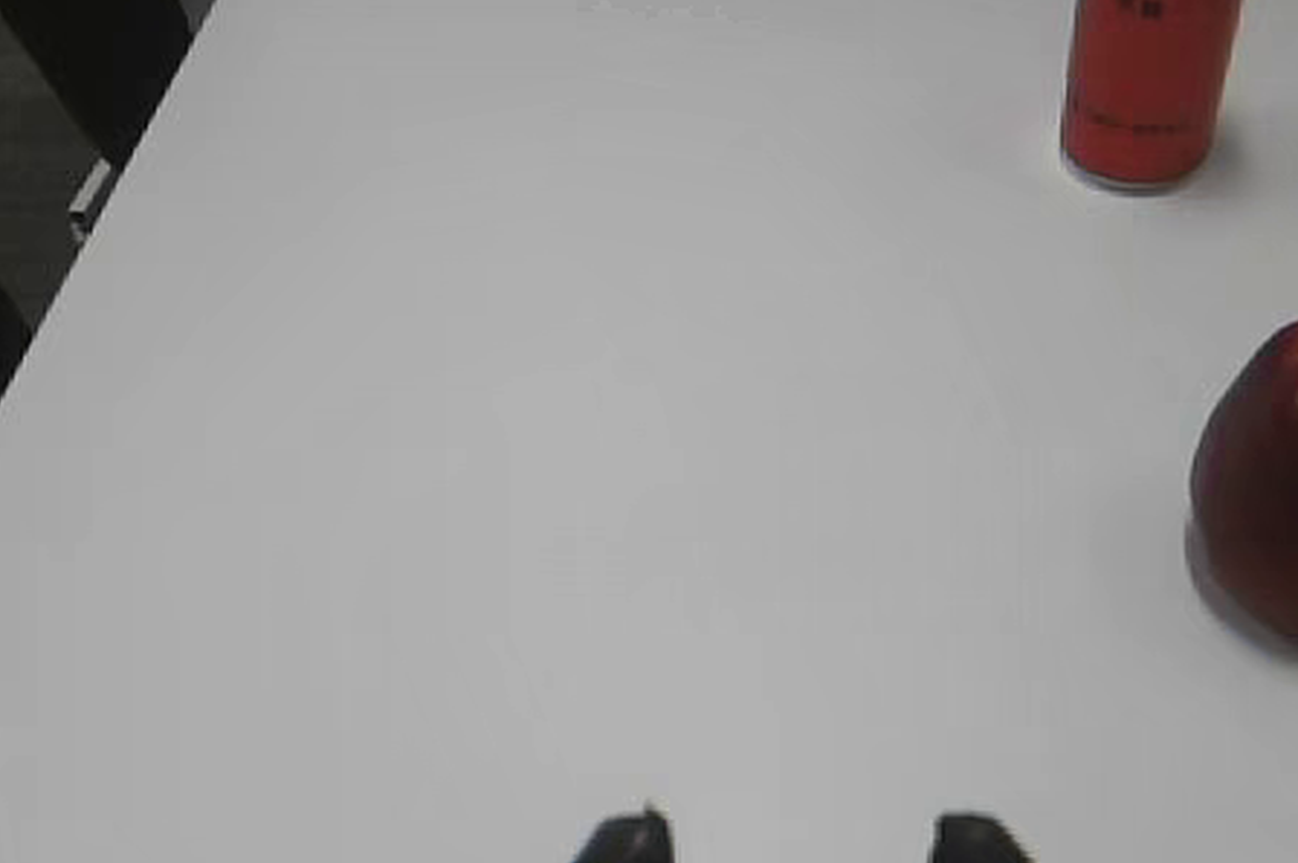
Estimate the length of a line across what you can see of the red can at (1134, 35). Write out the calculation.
Real size ≈ 5.2 cm
Edges: (1073, 29), (1232, 46)
Apparent size = √((1232 − 1073)² + (46 − 29)²) = 160 px
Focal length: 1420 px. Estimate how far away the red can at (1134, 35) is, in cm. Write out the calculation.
Depth = focal length × real size ÷ apparent size = 1420 × 5.2 ÷ 160 = 46.1 cm
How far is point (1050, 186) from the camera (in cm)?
51.2
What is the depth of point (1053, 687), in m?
0.378
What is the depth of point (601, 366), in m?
0.458
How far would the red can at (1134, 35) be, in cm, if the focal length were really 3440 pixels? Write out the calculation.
Depth = focal length × real size ÷ apparent size = 3440 × 5.2 ÷ 160 = 111.8 cm
